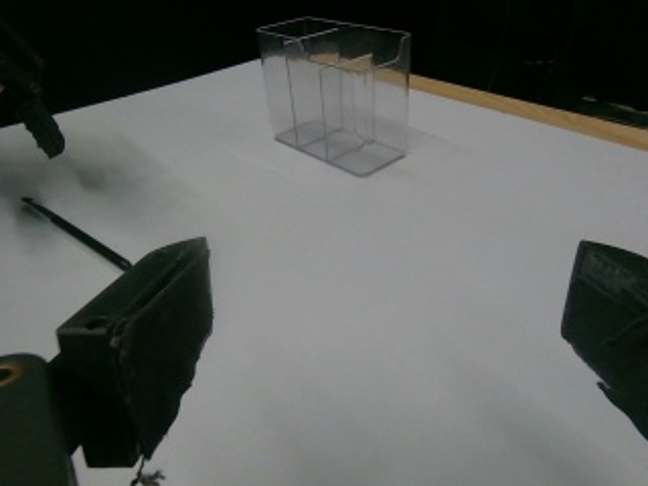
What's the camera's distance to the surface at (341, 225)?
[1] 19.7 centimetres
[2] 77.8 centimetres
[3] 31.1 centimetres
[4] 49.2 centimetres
3
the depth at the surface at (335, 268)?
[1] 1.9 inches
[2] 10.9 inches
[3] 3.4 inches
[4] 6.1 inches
2
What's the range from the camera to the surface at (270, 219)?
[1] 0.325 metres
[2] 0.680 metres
1
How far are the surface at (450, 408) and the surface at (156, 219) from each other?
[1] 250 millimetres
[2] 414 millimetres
1
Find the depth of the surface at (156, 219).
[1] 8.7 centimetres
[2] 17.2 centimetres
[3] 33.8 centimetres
3
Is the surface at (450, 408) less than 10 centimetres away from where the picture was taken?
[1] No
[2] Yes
1
